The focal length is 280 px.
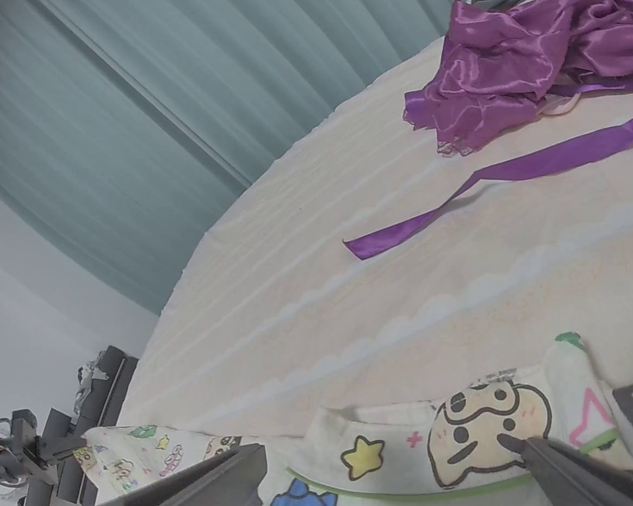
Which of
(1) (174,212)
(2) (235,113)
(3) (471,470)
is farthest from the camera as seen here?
(1) (174,212)

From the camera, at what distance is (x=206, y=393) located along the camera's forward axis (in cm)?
30.4

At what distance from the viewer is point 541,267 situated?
10.8cm

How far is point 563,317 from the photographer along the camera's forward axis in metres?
0.086

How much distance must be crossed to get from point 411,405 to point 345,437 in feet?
0.126

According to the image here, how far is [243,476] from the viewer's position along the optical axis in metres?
0.071

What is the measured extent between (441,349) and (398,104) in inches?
19.84

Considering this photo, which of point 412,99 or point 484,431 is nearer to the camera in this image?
point 484,431

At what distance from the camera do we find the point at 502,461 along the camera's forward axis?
6.7cm

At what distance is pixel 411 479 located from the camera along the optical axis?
0.086 metres

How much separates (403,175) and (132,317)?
2665mm

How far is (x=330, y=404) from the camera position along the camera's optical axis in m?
0.154

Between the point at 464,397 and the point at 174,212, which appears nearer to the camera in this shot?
the point at 464,397

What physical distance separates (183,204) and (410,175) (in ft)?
5.823

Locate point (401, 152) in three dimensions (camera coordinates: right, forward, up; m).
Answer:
(0.095, 0.323, 0.121)

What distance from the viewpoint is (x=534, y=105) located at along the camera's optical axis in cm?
17.4

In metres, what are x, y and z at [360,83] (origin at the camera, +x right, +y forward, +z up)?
(0.176, 1.283, 0.822)

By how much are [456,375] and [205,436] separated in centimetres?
24.8

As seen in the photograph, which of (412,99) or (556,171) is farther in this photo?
(412,99)

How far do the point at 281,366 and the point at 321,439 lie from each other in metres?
0.095

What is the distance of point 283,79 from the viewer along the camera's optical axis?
1315 millimetres

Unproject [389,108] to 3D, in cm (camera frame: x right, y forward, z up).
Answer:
(12.9, 51.9, 28.5)

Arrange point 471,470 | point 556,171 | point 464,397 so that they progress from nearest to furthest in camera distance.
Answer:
point 471,470
point 464,397
point 556,171
